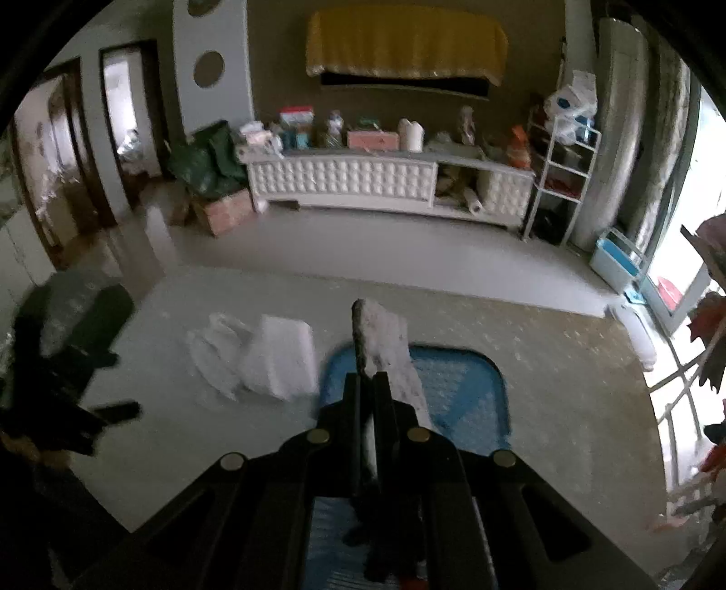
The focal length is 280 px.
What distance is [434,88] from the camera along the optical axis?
118.3 centimetres

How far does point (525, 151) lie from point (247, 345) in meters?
1.562

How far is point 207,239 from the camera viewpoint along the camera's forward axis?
145.5cm

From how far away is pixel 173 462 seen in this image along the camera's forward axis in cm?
27.6

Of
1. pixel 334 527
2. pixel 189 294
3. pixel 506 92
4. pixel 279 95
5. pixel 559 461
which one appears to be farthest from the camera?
pixel 279 95

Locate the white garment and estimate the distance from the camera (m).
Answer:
[213, 350], 0.399 m

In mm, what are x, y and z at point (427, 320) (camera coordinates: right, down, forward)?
(108, 17, 462)

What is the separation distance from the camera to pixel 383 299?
496 millimetres

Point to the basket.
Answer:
[463,386]

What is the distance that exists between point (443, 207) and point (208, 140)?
137.7 centimetres

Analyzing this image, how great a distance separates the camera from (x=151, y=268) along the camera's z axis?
130.7cm

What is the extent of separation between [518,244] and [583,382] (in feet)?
4.203

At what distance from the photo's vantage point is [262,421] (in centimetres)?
33.5

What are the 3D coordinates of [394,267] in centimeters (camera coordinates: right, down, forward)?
(14.0, -19.5, 124.8)

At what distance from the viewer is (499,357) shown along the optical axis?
405 mm

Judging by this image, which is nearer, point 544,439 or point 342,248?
point 544,439

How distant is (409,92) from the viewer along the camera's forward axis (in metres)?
1.248

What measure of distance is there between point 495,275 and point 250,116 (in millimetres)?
1875

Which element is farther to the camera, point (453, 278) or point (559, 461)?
point (453, 278)
